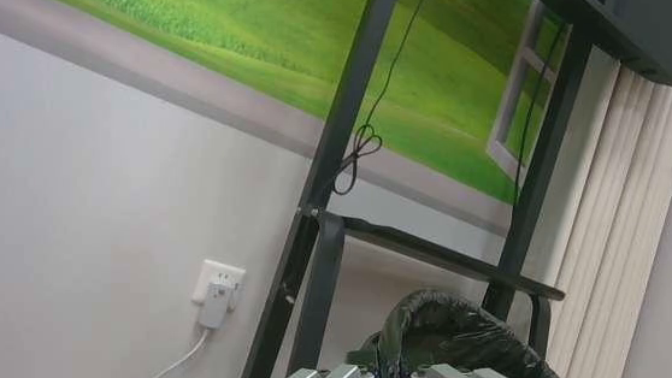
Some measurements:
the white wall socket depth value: 922 mm
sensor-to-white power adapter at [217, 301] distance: 906 mm
